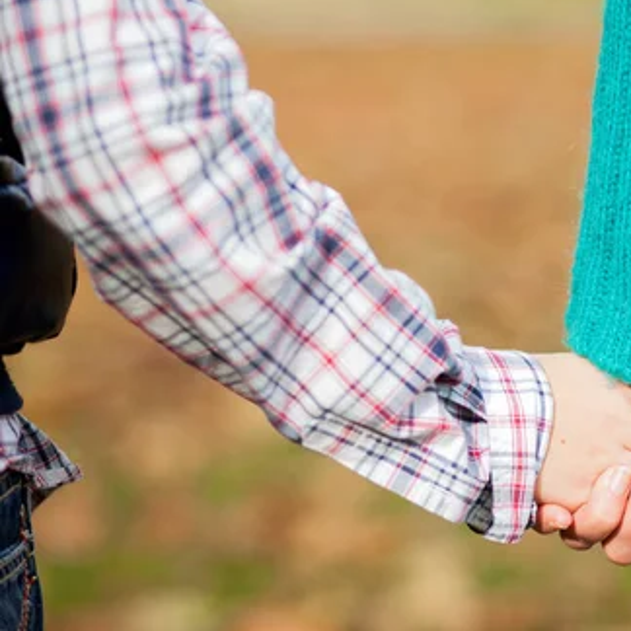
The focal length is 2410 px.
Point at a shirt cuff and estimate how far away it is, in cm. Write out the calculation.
Location: (511, 441)
Opposite edges: (507, 542), (515, 353)
Span in pixels = sqrt((515 - 507)^2 + (542 - 353)^2) = 189 px
True span: about 9.4 cm
Depth = focal length * true span / span in pixels = 2410 * 9.4 / 189 = 119.9 cm
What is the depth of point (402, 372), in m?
1.129
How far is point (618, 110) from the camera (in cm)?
113.5
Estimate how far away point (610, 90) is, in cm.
113.9
